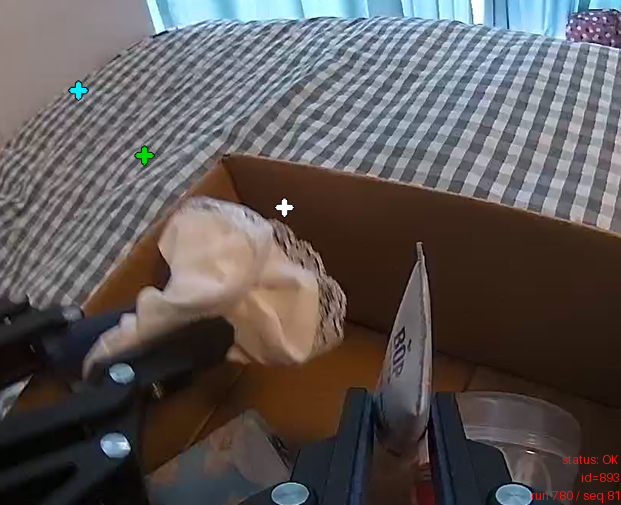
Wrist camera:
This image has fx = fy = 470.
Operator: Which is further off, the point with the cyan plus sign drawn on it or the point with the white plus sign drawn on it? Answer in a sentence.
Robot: Of the point with the cyan plus sign drawn on it and the point with the white plus sign drawn on it, the more distant from the viewpoint is the point with the cyan plus sign drawn on it.
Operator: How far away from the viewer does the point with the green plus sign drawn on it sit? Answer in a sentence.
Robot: As far as I can tell, the point with the green plus sign drawn on it is 17.9 inches from the camera.
